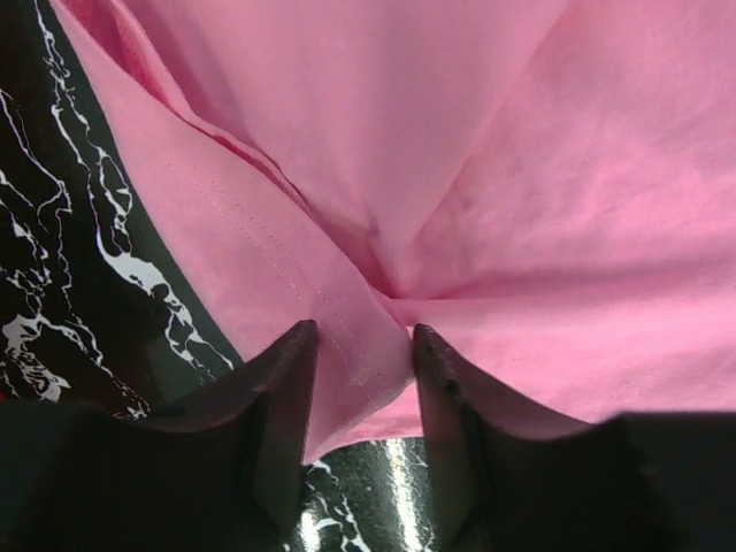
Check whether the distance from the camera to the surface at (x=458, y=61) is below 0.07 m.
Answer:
Nope
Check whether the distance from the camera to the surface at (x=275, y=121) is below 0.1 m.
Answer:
Nope
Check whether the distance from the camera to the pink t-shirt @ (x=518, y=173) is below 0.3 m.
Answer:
Yep
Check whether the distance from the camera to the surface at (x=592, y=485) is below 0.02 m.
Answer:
Nope
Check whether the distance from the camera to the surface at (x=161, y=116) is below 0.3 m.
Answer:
Yep
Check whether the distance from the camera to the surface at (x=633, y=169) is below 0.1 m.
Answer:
Nope
